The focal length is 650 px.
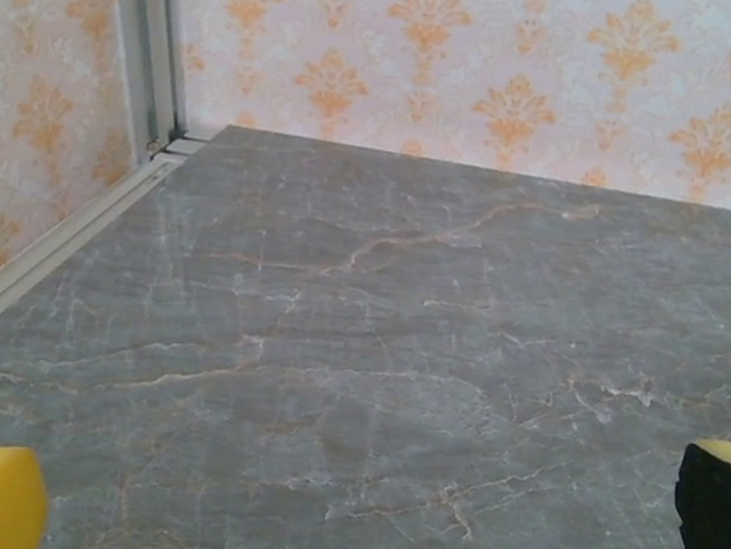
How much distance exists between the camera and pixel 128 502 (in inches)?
8.97

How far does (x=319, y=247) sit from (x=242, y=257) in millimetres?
45

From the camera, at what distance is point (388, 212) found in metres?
0.41

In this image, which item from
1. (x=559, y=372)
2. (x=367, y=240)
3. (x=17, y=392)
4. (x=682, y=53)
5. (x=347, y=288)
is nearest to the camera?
(x=17, y=392)

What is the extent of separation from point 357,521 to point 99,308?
0.552 ft

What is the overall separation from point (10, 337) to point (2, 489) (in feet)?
0.77

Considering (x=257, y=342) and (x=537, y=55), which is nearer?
(x=257, y=342)

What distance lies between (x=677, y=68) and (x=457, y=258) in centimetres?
21.8

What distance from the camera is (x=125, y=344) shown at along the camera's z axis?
0.29 metres

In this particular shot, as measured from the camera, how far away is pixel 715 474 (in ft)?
0.28

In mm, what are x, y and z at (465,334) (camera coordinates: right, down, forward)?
(49, 29, 318)

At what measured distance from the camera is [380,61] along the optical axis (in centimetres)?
48.7

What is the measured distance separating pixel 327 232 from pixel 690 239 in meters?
0.23

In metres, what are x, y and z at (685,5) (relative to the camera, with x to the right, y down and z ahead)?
(0.211, -0.177, 0.419)

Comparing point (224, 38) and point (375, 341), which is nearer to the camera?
point (375, 341)

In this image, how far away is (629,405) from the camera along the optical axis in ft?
0.94

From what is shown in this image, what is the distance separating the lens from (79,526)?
0.717 ft

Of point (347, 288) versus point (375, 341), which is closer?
point (375, 341)

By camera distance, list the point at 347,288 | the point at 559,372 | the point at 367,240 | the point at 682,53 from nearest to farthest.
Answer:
the point at 559,372 < the point at 347,288 < the point at 367,240 < the point at 682,53

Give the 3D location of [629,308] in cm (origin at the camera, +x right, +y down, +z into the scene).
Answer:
(14.0, 1.8, 34.7)

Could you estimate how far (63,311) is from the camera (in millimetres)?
310

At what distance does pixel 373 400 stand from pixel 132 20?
36.7cm

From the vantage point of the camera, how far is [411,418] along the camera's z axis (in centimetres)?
27.1
